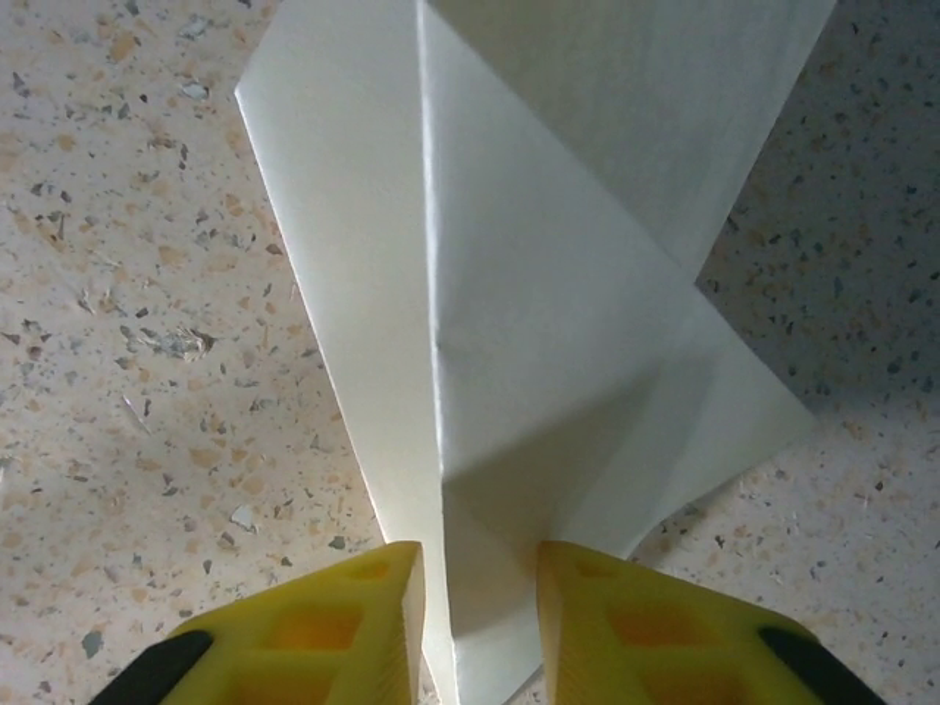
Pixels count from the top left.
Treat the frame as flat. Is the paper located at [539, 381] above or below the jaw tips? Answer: Above.
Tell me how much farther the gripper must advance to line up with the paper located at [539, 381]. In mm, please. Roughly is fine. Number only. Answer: 33
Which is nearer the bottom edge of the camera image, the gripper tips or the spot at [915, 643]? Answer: The spot at [915, 643].
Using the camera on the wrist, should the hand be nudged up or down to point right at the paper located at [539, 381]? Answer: up
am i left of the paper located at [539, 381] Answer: Yep.
